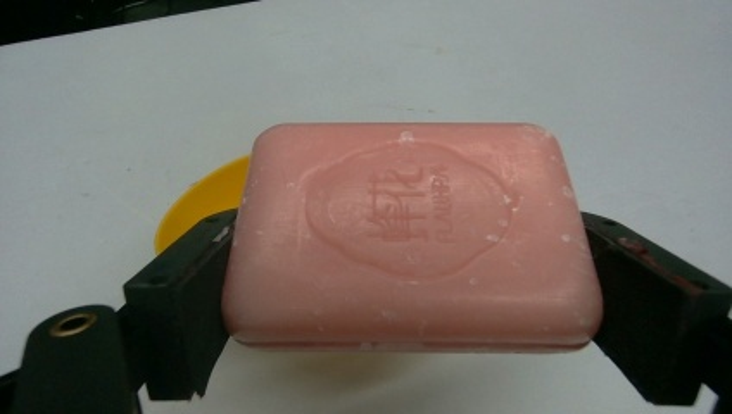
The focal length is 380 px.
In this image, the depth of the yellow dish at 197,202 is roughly 16cm.
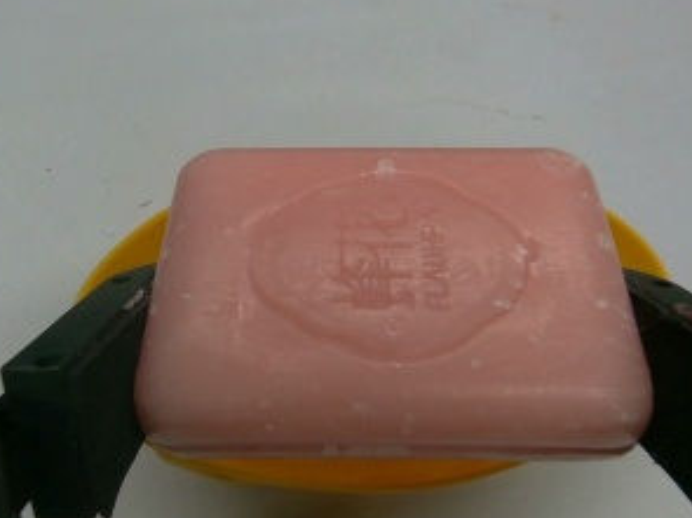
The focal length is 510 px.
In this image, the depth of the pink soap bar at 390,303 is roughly 7cm.
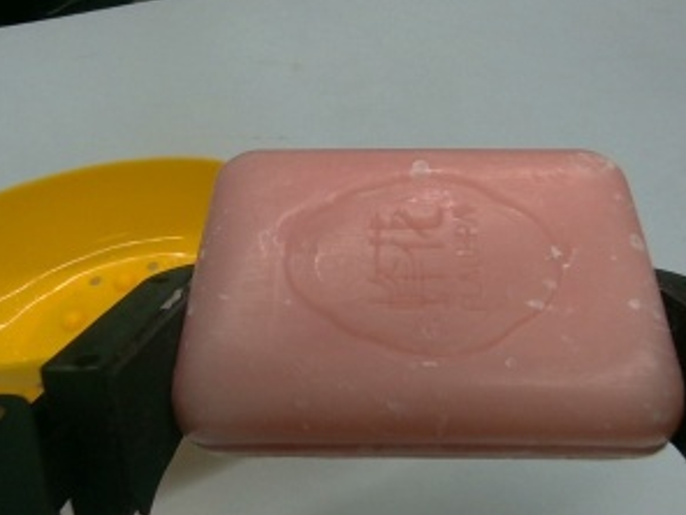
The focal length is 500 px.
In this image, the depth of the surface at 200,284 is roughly 8cm.
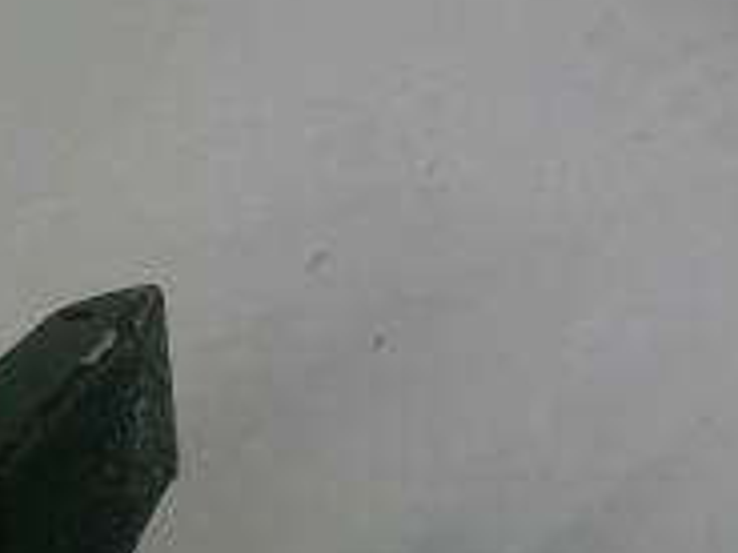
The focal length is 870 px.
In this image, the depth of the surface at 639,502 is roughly 15cm.
